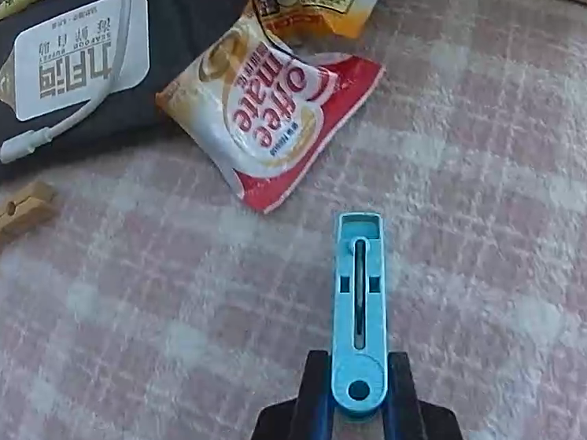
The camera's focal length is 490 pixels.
To fit around the blue plastic clothes peg, the fingers should spread 0.014 metres.
Looking at the blue plastic clothes peg and the black wet-wipe pack, the camera sits closer to the blue plastic clothes peg.
Straight-line distance, the black wet-wipe pack at pixel (105, 61) to the blue plastic clothes peg at pixel (358, 298): 0.128 metres.
